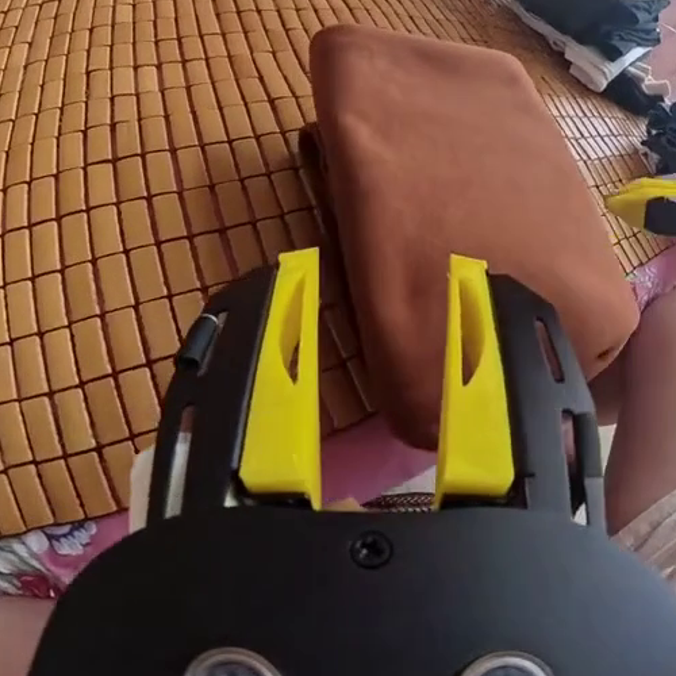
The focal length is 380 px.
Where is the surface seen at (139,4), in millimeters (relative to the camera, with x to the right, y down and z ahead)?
(-264, -383, 310)

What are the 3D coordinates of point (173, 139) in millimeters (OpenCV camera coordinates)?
(-150, -164, 286)

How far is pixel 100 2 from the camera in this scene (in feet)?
0.97

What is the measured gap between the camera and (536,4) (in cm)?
44.9

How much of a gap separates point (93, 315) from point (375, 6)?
1.767 feet

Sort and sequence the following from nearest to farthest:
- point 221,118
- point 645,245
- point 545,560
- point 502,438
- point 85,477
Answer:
1. point 545,560
2. point 502,438
3. point 85,477
4. point 221,118
5. point 645,245

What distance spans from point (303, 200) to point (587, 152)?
0.46m

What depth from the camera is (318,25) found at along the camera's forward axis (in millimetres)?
367

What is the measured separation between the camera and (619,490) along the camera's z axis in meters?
0.33

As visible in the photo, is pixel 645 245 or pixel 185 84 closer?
pixel 185 84

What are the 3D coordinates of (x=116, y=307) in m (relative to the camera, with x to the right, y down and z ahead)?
(-0.159, -0.015, 0.251)

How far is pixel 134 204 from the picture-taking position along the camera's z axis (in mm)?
267

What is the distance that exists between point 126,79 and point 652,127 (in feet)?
2.75

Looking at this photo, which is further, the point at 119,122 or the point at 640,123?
the point at 640,123

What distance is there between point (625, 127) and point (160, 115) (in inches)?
30.65

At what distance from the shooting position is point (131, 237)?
263 mm

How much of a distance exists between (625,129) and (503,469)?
30.97 inches

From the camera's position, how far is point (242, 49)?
13.03 inches

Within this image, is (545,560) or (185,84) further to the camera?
(185,84)

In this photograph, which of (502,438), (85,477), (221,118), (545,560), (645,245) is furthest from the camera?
(645,245)

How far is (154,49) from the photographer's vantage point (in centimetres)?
30.7

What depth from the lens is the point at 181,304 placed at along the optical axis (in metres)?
0.27
